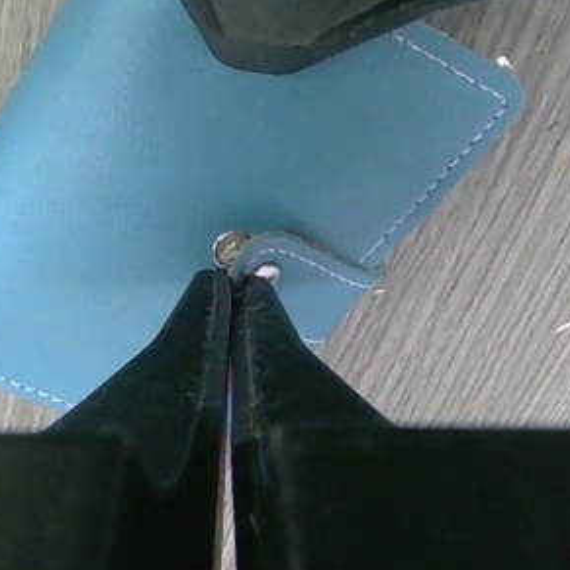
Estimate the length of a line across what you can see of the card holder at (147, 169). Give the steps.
True span ≈ 7.3 cm
Opposite edges: (15, 90), (363, 294)
Span in the image = √((363 - 15)² + (294 - 90)²) = 403 px
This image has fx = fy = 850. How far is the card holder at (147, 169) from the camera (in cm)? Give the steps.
Depth = focal length × true span / span in the image = 850 × 7.3 / 403 = 15.4 cm
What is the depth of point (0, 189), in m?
0.148
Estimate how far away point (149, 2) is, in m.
0.131
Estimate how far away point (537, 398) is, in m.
0.221
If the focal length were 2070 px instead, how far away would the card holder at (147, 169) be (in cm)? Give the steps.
Depth = focal length × true span / span in the image = 2070 × 7.3 / 403 = 37.5 cm
